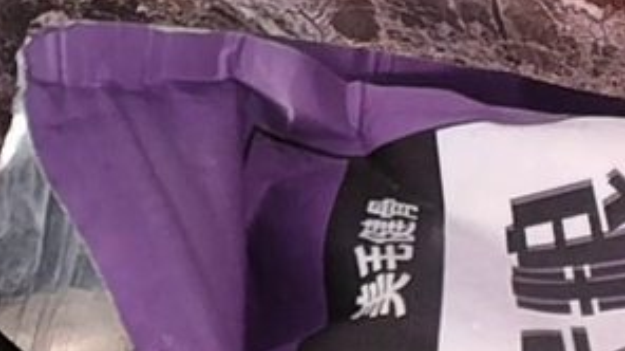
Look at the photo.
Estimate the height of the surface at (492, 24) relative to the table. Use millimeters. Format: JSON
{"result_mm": 0}
